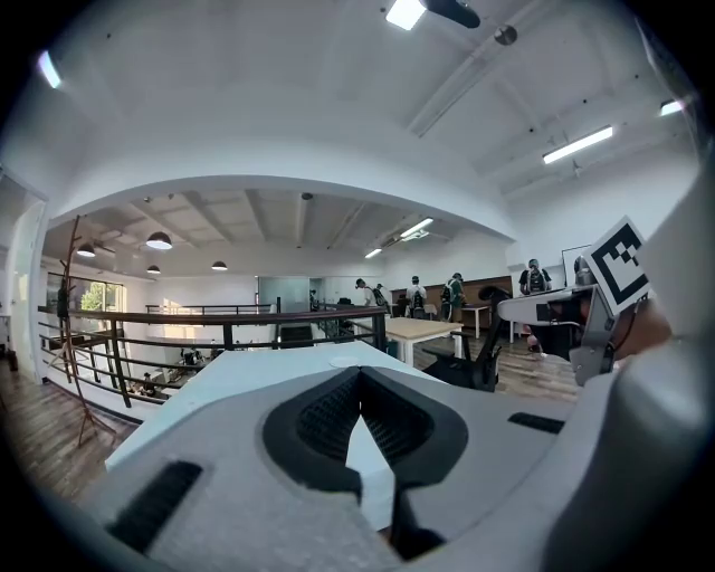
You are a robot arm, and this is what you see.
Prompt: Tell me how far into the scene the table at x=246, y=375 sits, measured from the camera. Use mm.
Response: 627

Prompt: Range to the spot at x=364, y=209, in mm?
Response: 4365

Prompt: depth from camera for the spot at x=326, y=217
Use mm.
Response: 4939

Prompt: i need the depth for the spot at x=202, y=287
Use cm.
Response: 472.0

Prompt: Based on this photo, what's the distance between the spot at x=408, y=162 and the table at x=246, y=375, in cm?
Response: 254.5

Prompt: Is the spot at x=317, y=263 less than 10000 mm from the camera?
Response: Yes.

